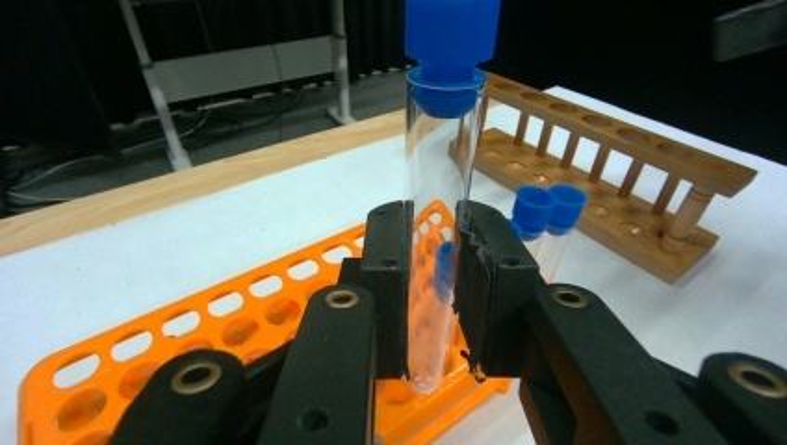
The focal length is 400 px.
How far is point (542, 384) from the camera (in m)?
0.071
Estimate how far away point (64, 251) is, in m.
0.311
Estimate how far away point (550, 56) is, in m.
1.187
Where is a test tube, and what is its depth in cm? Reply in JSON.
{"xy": [568, 197], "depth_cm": 17.4}
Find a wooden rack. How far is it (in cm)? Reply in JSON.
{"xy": [657, 238], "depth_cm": 31.1}
